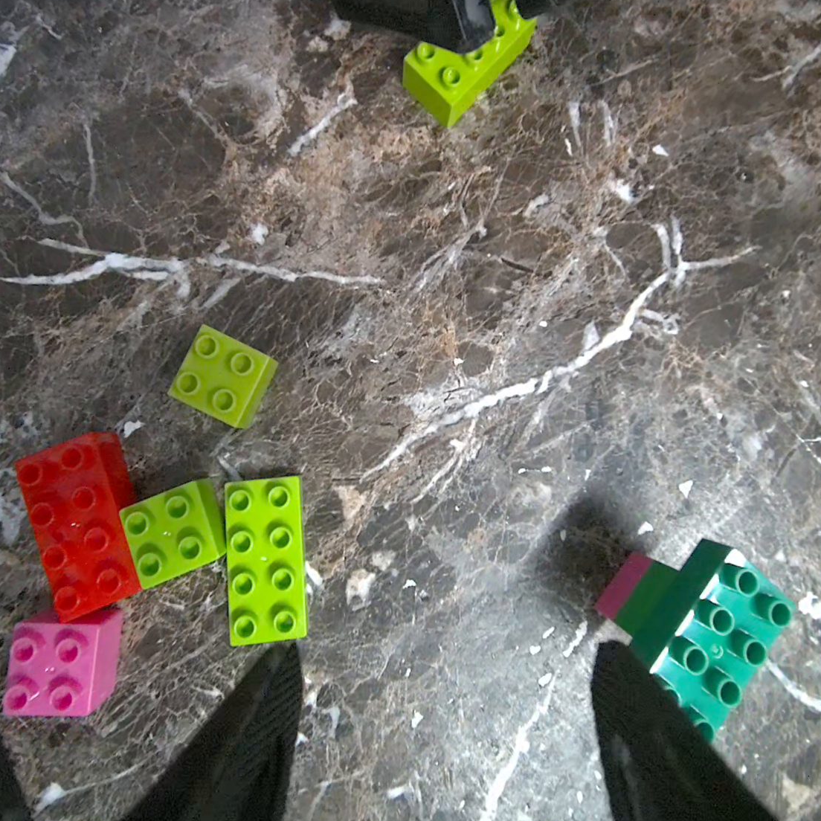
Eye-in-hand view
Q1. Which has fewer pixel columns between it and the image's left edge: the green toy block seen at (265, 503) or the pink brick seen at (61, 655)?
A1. The pink brick

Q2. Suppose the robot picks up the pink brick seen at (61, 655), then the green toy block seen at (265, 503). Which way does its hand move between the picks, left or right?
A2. Right

